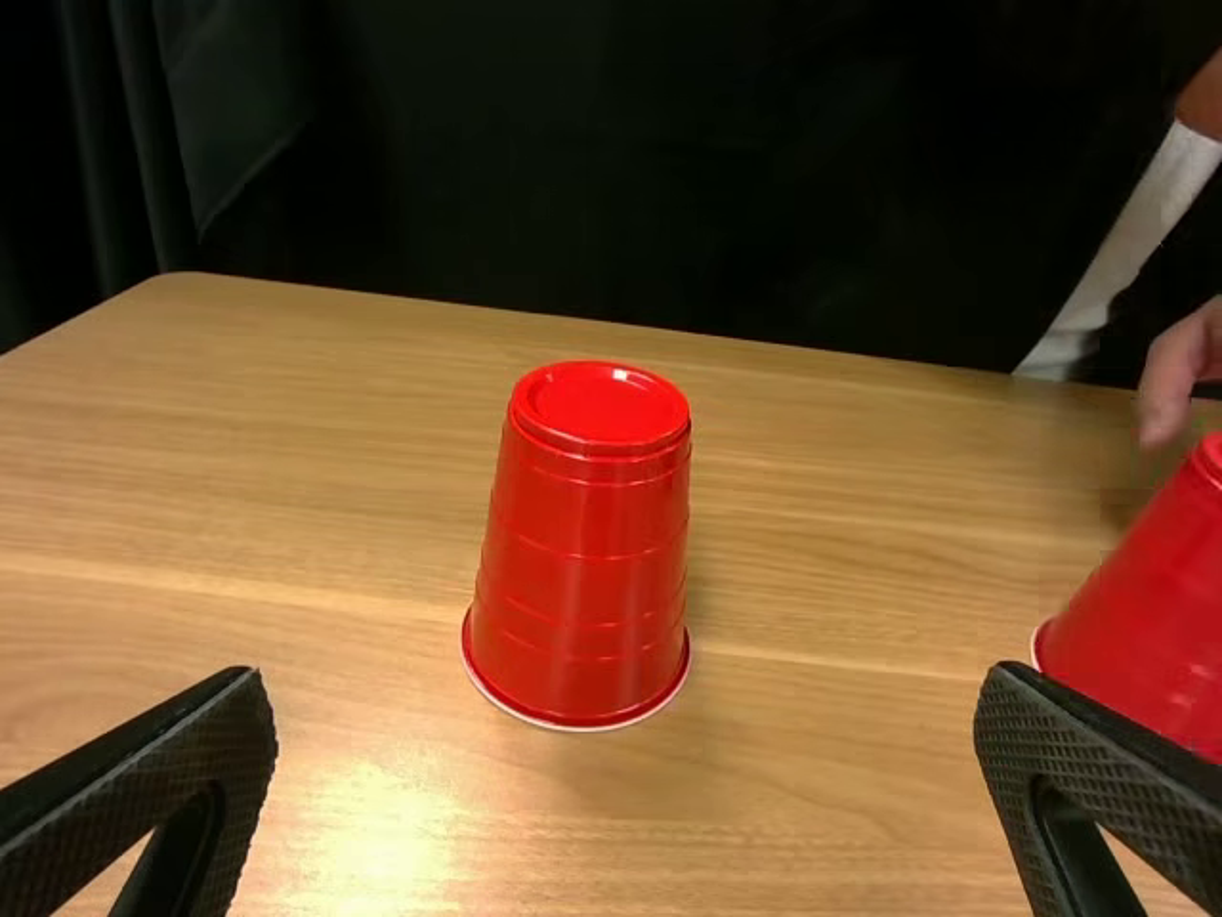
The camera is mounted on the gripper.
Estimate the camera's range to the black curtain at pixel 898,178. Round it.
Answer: 59 cm
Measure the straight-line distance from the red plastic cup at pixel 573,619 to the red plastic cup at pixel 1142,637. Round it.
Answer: 21 cm
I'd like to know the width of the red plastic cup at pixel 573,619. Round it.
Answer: 7 cm
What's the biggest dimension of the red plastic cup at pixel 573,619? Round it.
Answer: 14 cm
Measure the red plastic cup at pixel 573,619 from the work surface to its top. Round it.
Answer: 11 cm
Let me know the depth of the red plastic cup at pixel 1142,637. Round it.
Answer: 28 cm
